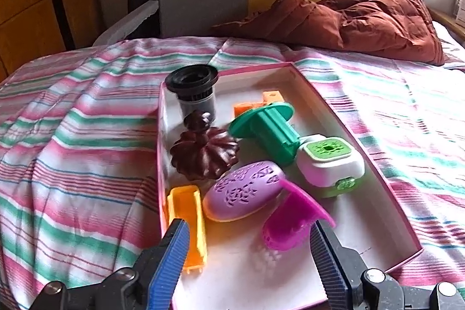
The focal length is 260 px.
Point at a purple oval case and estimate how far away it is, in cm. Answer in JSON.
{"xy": [243, 190], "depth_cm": 20.4}
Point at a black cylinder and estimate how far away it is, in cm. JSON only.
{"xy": [194, 91], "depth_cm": 25.0}
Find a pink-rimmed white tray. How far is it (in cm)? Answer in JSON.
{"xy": [251, 289], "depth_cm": 17.5}
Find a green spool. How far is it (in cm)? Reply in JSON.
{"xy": [268, 127], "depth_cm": 24.7}
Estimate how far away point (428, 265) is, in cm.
17.4
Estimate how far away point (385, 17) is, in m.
0.45
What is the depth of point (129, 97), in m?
0.36
